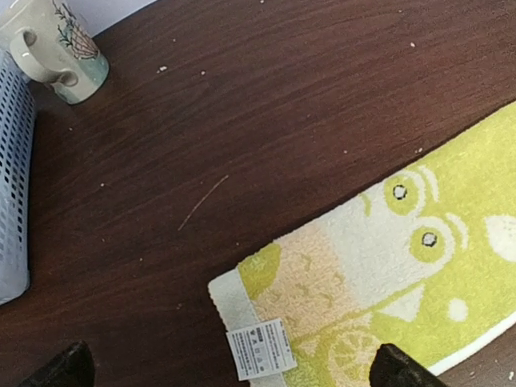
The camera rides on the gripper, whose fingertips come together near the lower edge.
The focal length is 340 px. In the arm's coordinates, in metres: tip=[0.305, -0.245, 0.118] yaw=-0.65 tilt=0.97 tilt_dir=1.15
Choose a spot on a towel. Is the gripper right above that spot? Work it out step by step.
Towel: pixel (423, 264)
Where the gripper would land: (284, 366)
Error right in the picture ≈ 0.087 m
Error up in the picture ≈ 0.051 m
Picture right, in the arm's axes = (cos(yaw), sin(yaw)) = (cos(-0.65), sin(-0.65)) = (0.796, -0.605)
Picture up, in the arm's axes = (-sin(yaw), cos(yaw)) = (0.605, 0.796)
Move = error right × picture right + error up × picture up = 0.087 × (0.796, -0.605) + 0.051 × (0.605, 0.796) = (0.100, -0.012) m
Target = tip + move = (0.305, -0.245) + (0.100, -0.012) = (0.405, -0.257) m
Distance to move = √(0.100² + (-0.012)²) = 0.101 m
Lined up (within 0.02 m)? 0.101 ≥ 0.02, so no
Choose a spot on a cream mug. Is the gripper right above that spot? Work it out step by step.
Cream mug: pixel (38, 29)
Where the gripper would land: (284, 366)
Error right in the picture ≈ -0.201 m
Error up in the picture ≈ 0.276 m
Picture right, in the arm's axes = (cos(yaw), sin(yaw)) = (cos(-0.65), sin(-0.65)) = (0.796, -0.605)
Picture up, in the arm's axes = (-sin(yaw), cos(yaw)) = (0.605, 0.796)
Move = error right × picture right + error up × picture up = -0.201 × (0.796, -0.605) + 0.276 × (0.605, 0.796) = (0.007, 0.341) m
Target = tip + move = (0.305, -0.245) + (0.007, 0.341) = (0.312, 0.096) m
Distance to move = √(0.007² + 0.341²) = 0.341 m
Lined up (within 0.02 m)? 0.341 ≥ 0.02, so no
